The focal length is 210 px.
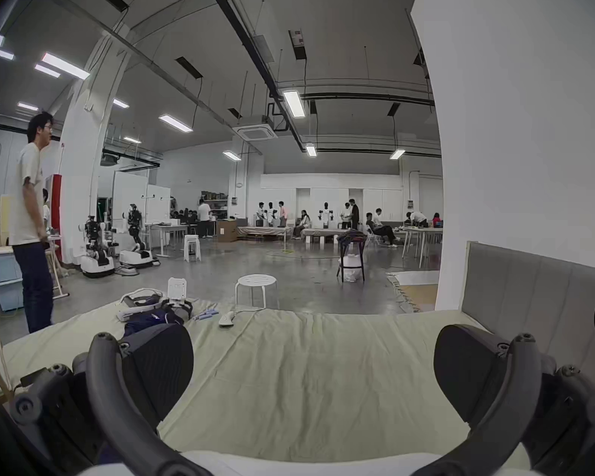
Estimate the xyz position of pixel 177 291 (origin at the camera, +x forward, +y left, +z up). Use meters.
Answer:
(0.942, 0.594, -0.269)

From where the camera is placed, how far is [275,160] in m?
8.91

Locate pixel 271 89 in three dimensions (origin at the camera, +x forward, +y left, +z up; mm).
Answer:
(3811, 605, 3117)

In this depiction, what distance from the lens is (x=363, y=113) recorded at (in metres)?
7.57

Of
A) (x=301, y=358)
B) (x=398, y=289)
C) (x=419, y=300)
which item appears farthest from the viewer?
(x=398, y=289)

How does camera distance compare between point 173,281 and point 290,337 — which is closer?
point 290,337

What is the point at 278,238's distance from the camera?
28.343 feet

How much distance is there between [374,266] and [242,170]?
23.904 ft

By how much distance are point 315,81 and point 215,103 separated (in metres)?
3.92

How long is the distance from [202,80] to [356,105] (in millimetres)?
5776

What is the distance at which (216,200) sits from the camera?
368.05 inches

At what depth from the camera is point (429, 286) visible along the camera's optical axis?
263.0 centimetres

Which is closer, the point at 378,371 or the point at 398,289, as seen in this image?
the point at 378,371

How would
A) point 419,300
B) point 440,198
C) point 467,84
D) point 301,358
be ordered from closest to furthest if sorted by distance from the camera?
point 301,358
point 467,84
point 419,300
point 440,198

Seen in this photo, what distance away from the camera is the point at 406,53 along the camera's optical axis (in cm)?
370.3

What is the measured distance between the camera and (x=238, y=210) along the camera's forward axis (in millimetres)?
9242

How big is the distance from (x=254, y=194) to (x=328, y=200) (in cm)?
320.3

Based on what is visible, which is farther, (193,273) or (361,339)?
(193,273)

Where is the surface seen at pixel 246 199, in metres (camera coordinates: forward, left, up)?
(9.157, 2.254, 1.688)

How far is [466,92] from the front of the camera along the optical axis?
2.650 ft

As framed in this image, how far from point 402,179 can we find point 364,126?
9.861 ft

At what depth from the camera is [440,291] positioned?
134.6 centimetres

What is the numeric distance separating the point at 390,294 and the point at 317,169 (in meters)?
7.12
